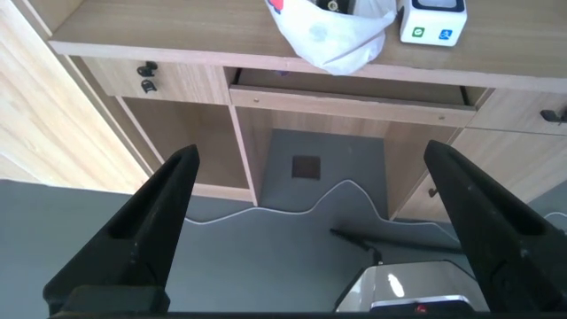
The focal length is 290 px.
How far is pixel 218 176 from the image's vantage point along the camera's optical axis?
1.056 meters

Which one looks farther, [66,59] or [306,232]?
[306,232]

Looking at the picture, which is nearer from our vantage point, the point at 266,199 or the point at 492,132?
the point at 492,132

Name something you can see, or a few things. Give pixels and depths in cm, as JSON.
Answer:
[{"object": "floor", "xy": [266, 267], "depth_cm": 100.9}]

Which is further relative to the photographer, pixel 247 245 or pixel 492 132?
pixel 247 245

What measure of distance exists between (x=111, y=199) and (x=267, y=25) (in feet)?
3.205

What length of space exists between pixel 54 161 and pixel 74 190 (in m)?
0.298

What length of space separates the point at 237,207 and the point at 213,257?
0.659ft

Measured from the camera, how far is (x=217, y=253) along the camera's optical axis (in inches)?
40.76

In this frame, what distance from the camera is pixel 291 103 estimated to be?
2.016ft

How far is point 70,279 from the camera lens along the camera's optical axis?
0.235ft

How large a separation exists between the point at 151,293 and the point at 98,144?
89.9 cm

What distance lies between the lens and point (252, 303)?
0.950 meters

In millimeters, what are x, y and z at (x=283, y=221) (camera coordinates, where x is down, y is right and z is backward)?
(209, -1, -1097)

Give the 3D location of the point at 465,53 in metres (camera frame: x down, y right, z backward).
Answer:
(-0.196, 0.319, -0.510)

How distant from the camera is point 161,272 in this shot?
95 mm

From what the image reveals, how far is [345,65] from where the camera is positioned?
464 mm

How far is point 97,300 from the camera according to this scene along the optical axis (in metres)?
0.065
